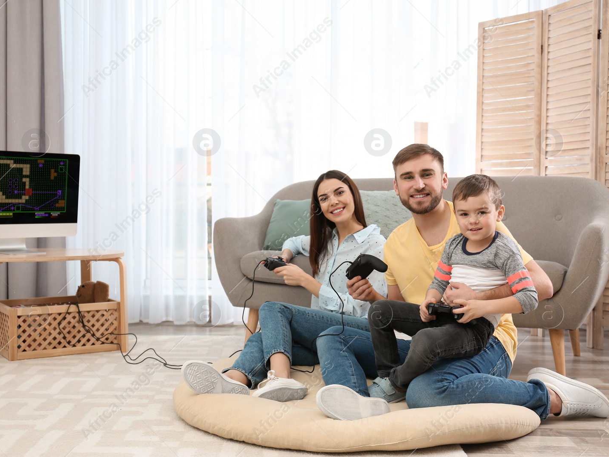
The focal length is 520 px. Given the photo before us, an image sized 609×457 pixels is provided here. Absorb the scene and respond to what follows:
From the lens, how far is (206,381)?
149 cm

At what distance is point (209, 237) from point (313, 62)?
1279 mm

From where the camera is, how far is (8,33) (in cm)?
299

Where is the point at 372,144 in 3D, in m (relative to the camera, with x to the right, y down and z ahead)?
(0.42, -0.53, 3.27)

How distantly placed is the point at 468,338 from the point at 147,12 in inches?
112

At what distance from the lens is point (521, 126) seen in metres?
2.94

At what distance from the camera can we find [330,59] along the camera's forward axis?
3284mm

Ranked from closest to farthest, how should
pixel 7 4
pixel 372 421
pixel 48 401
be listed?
pixel 372 421 < pixel 48 401 < pixel 7 4

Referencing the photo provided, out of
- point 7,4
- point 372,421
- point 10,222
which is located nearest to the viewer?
point 372,421

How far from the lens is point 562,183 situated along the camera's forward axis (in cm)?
253

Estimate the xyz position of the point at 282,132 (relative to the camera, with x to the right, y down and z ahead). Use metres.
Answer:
(-0.14, -0.61, 3.29)

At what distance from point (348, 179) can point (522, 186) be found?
1.18m

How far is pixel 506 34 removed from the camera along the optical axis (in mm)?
2964

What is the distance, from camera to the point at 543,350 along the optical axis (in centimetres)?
252

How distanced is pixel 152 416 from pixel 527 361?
1613 millimetres

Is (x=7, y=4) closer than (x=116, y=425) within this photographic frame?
No

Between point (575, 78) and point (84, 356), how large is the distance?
9.08 ft

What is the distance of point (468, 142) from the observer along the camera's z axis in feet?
10.7

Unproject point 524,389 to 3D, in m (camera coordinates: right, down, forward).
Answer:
(0.61, 0.45, 1.46)

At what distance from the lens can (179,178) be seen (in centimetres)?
326

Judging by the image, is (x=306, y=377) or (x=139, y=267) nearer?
(x=306, y=377)

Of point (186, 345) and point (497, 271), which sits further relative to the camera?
point (186, 345)

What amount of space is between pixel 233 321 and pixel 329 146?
1.25m
